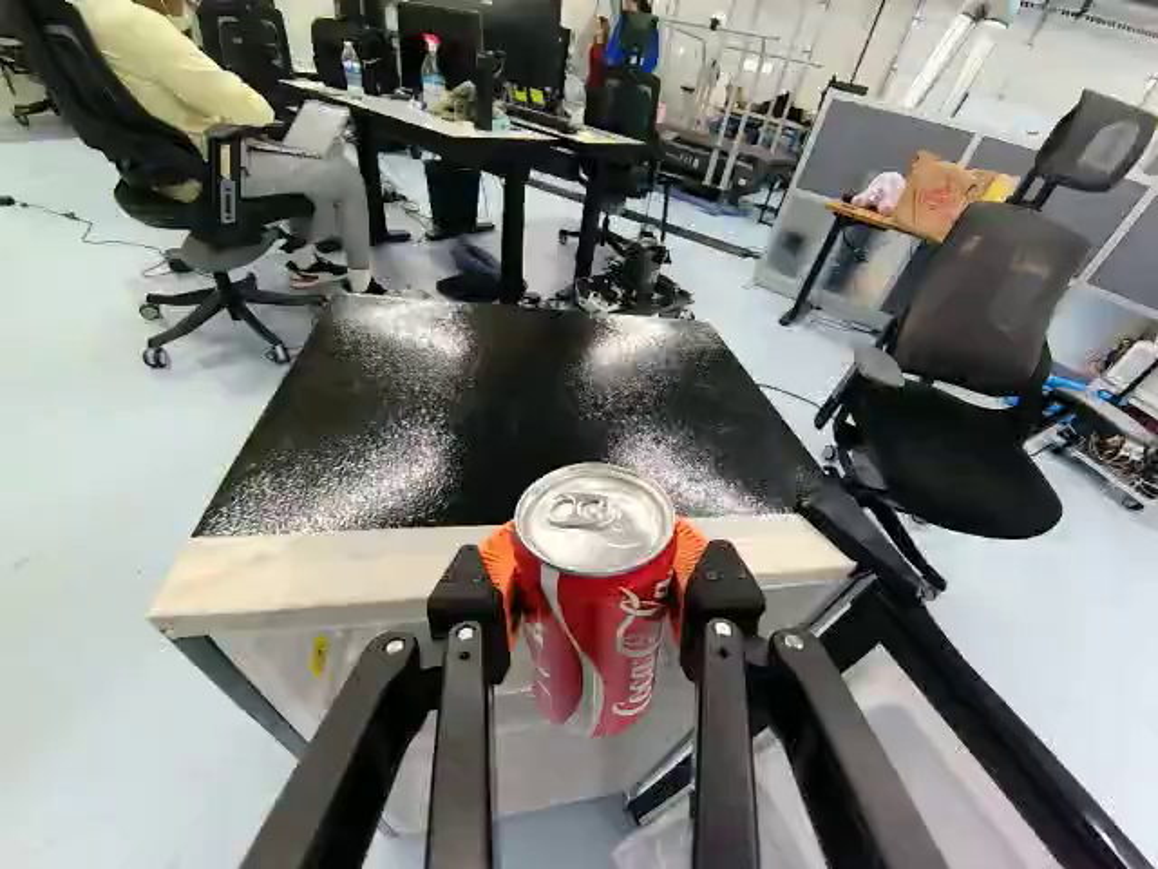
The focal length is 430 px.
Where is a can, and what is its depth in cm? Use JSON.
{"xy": [592, 524], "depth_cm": 14.5}
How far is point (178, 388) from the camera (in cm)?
145.1
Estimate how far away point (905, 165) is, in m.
2.535
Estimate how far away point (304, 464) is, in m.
0.283
